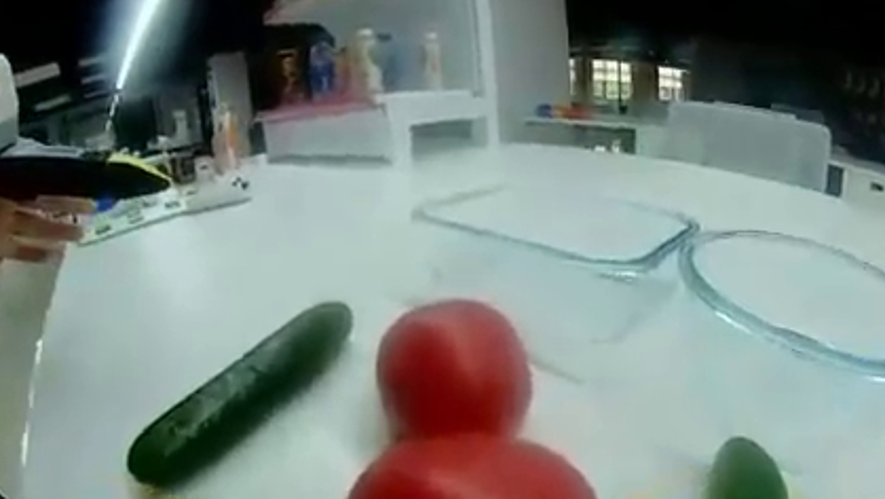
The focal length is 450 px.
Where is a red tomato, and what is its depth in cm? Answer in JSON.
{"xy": [455, 375], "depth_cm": 16.4}
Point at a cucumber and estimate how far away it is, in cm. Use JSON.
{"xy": [193, 434], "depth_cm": 17.6}
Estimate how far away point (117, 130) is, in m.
5.141
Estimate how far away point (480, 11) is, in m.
1.049
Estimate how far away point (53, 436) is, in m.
0.203
